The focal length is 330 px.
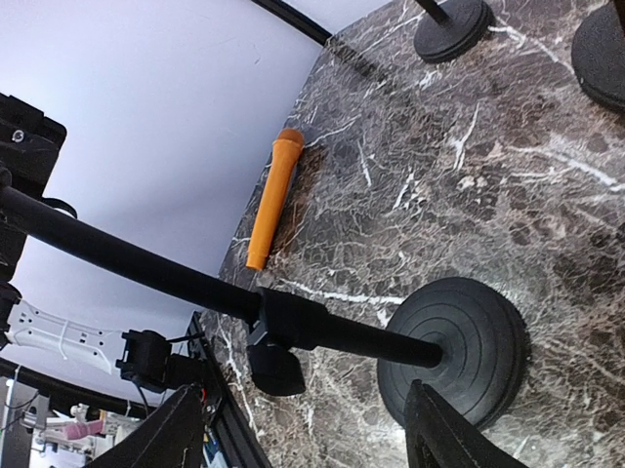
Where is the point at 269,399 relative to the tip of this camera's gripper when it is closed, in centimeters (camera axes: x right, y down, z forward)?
(-4.0, 13.8, 26.0)

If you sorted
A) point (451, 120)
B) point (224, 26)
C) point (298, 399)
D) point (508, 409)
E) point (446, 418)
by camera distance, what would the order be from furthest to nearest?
point (224, 26) → point (298, 399) → point (451, 120) → point (508, 409) → point (446, 418)

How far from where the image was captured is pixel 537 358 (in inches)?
5.95

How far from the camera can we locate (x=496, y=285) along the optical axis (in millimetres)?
194

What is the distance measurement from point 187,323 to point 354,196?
0.526 metres

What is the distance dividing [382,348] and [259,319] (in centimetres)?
7.0

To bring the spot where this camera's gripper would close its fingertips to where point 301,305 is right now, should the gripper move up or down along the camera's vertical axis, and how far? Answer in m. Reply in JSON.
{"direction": "up", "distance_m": 0.024}

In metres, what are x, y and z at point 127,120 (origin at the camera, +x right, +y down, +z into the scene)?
(-0.354, -0.231, 0.583)

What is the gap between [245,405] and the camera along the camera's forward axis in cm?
39.1

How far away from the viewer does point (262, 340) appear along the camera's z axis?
11.7cm

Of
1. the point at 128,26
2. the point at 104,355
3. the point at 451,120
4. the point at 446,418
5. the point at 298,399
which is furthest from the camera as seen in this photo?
the point at 128,26

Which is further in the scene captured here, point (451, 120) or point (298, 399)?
point (298, 399)

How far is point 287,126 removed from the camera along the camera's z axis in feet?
2.168

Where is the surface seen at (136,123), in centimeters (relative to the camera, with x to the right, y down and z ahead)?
(-33.7, -22.5, 59.2)

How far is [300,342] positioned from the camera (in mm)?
126

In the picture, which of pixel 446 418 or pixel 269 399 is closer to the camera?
pixel 446 418

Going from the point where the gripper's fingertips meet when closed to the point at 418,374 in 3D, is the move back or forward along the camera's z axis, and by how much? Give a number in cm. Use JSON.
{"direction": "forward", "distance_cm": 10.6}

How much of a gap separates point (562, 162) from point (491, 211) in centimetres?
6.4

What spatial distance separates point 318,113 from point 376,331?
47.1 centimetres

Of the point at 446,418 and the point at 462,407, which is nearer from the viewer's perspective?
the point at 446,418

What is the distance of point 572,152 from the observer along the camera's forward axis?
17.0 cm

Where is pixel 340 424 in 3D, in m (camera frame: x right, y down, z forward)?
(0.032, 0.163, 0.254)

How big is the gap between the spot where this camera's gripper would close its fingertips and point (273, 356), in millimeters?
21

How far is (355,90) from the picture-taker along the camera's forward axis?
0.470m

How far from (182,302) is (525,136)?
69.4 centimetres

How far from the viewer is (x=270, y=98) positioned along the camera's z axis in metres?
0.707
